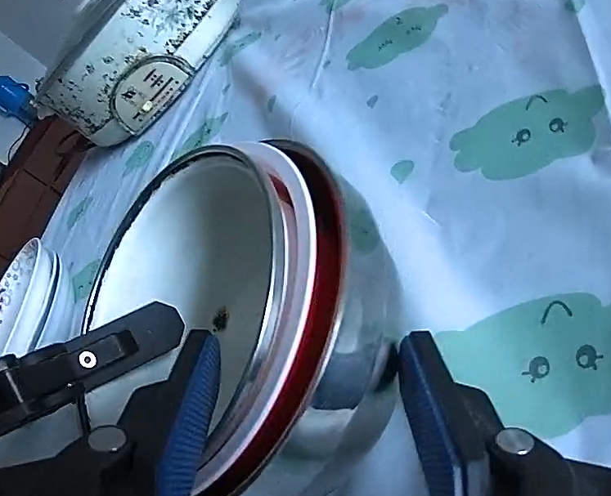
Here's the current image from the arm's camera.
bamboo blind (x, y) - not in this picture
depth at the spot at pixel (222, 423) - 104 millimetres
